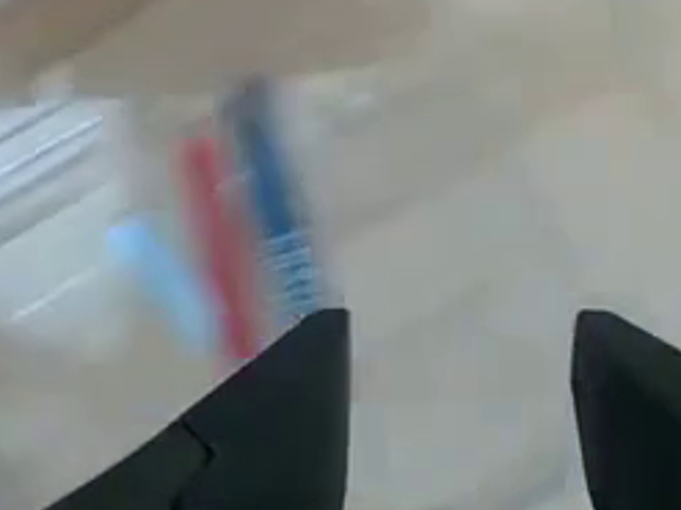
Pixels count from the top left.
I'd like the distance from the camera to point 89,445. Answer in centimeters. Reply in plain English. Point 89,445 has a depth from the camera of 23.5 cm.
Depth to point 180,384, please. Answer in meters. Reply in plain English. In this image, the depth of point 180,384 is roughly 0.233 m.
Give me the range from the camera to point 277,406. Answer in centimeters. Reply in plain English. Point 277,406 sits 7.9 cm from the camera.
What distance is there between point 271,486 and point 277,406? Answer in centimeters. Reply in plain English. Straight-line distance, point 271,486 to point 277,406: 1.3 cm.
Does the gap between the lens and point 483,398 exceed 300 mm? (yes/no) No.
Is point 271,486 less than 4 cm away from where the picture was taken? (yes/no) No.
